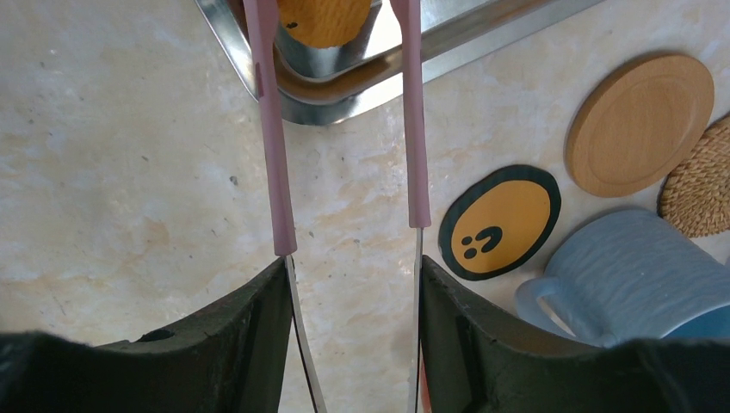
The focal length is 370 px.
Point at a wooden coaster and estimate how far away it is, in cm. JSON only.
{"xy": [642, 118], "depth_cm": 21.9}
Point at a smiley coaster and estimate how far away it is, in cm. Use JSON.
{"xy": [500, 218], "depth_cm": 24.6}
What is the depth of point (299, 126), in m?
0.193
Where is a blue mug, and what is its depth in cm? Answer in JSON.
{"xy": [632, 284], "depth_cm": 22.2}
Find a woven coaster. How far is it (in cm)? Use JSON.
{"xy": [695, 193], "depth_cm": 26.0}
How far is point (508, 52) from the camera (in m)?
0.192
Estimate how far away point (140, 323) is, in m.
0.244
